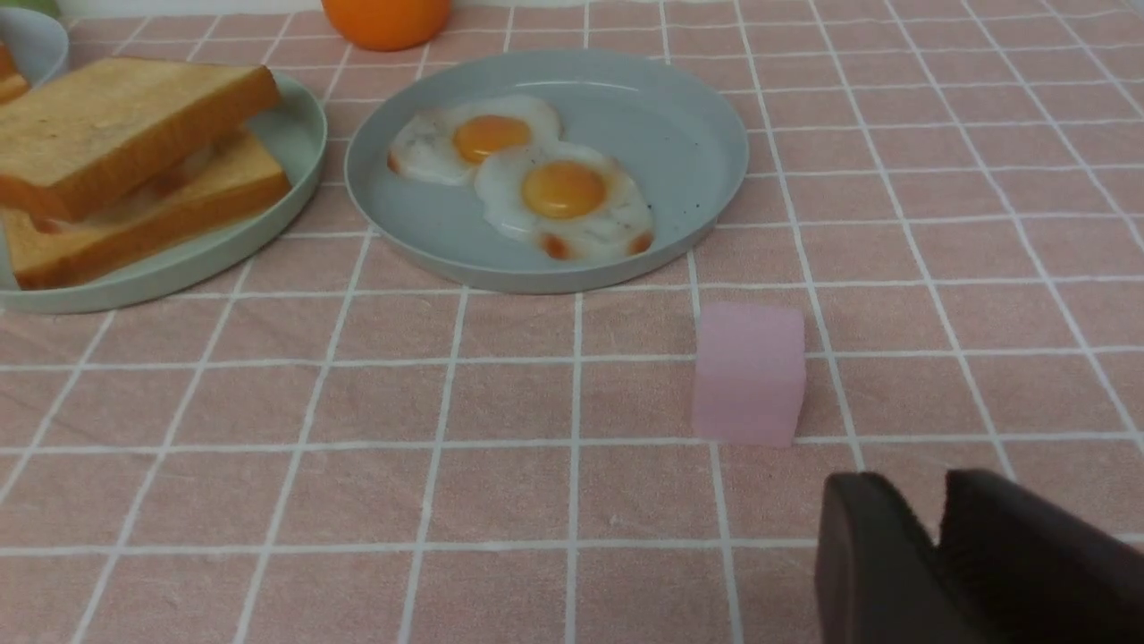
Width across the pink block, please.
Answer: 3.6cm
